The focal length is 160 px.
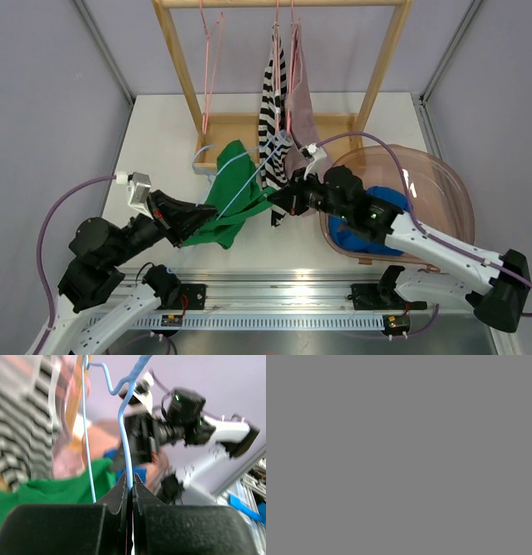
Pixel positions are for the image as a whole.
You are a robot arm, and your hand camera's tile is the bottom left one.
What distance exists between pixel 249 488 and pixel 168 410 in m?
1.15

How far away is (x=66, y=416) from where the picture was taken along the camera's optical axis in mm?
671

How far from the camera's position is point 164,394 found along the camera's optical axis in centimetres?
79.2

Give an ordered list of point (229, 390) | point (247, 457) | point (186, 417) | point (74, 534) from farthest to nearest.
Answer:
point (247, 457)
point (229, 390)
point (186, 417)
point (74, 534)

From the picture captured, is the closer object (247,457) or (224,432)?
(224,432)

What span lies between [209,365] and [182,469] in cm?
44.1

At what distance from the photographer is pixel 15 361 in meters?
0.32

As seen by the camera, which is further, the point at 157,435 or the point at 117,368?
the point at 117,368

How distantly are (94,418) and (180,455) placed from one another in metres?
0.58

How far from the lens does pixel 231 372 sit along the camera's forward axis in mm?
634

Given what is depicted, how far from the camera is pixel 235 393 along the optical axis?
656 mm

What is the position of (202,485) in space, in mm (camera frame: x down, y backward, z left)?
(166, -911, -390)

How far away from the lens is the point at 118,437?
85.2 cm

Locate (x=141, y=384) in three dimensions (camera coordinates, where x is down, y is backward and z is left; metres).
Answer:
(-0.129, -0.291, -0.014)

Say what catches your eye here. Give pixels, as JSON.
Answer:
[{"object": "blue hanger", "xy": [125, 447]}]

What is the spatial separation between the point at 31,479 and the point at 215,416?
746 mm

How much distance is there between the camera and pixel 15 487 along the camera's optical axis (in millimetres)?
441

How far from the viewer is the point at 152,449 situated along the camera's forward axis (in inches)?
12.17
